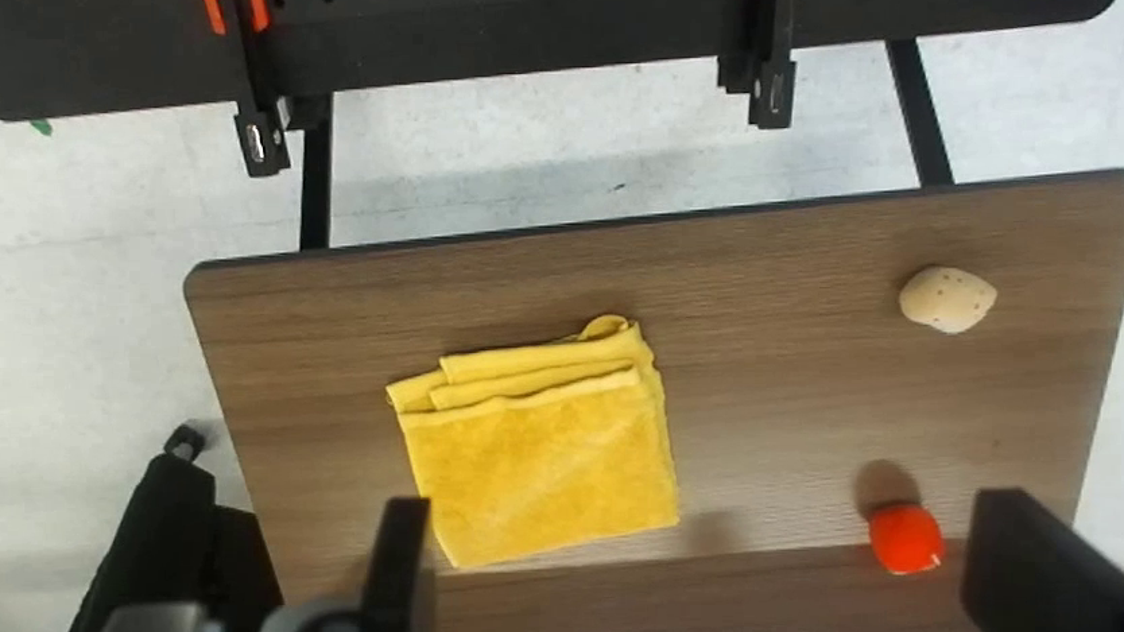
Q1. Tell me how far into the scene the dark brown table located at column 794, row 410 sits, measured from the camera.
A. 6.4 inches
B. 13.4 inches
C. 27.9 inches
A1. C. 27.9 inches

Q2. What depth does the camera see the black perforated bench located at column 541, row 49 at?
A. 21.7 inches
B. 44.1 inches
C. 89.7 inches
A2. A. 21.7 inches

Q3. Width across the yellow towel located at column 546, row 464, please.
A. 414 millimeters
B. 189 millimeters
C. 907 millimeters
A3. B. 189 millimeters

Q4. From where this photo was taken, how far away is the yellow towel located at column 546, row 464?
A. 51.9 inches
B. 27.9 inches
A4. B. 27.9 inches

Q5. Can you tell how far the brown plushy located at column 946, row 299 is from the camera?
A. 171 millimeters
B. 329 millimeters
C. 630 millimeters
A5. C. 630 millimeters

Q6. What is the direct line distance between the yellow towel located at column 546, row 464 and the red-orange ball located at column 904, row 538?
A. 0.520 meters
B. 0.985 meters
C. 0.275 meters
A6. C. 0.275 meters

